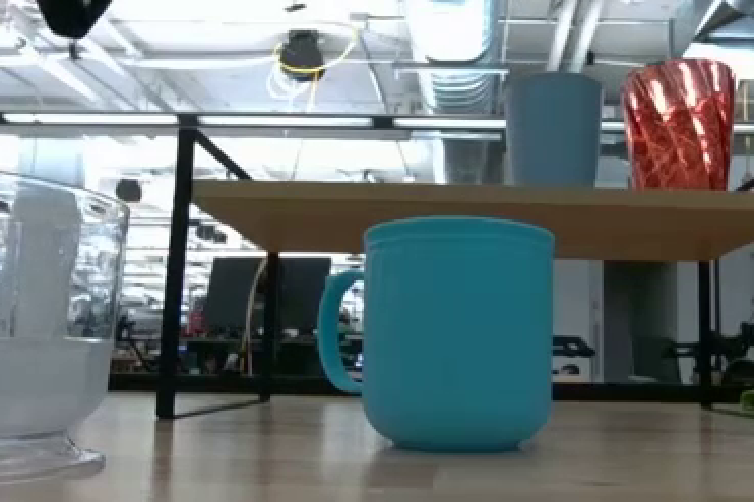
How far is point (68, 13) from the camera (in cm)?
44.8
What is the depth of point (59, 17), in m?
0.451
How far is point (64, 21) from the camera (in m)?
0.453
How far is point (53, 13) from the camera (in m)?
0.449
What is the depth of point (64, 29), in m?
0.459
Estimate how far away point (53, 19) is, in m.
0.453
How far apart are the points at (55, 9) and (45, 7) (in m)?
0.007
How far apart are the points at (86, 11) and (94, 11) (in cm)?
0.5
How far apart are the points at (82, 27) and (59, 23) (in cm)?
1.5
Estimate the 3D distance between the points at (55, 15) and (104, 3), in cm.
4.6
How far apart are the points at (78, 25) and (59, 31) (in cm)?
1.3
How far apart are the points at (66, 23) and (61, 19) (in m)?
0.003
